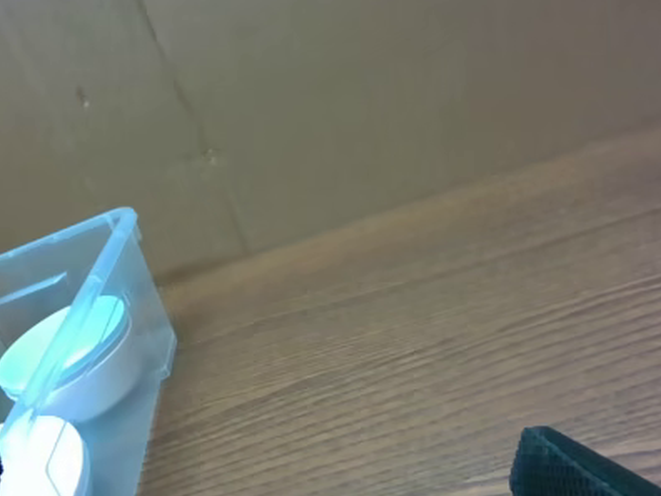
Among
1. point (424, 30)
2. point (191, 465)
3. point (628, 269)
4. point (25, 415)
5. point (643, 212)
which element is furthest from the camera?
point (424, 30)

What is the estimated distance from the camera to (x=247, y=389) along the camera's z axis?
1.372 ft

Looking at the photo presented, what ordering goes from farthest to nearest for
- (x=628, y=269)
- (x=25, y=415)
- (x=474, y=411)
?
1. (x=628, y=269)
2. (x=474, y=411)
3. (x=25, y=415)

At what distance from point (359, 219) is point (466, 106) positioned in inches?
6.35

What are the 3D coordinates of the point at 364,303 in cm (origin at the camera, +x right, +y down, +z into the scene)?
(2.7, 4.8, 47.5)

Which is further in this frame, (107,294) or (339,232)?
(339,232)

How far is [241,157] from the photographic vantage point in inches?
23.28

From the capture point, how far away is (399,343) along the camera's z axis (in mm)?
415

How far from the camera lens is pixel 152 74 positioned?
1.781 feet

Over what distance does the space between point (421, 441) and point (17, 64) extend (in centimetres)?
52.4

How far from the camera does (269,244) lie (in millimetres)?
642

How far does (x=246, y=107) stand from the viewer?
1.862 feet

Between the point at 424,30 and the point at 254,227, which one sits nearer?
the point at 424,30

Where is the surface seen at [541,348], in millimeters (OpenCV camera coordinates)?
(133, 65, 369)

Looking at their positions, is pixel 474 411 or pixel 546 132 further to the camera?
pixel 546 132

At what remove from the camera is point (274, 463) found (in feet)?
1.126

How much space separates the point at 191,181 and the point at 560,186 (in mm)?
375

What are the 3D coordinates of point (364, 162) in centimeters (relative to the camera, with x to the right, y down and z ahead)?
(3.5, -9.3, 60.7)

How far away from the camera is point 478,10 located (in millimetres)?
550

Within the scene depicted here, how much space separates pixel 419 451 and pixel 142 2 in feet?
1.541

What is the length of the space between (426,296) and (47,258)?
0.349 metres

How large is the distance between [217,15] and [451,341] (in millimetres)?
375

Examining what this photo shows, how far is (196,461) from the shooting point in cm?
36.4
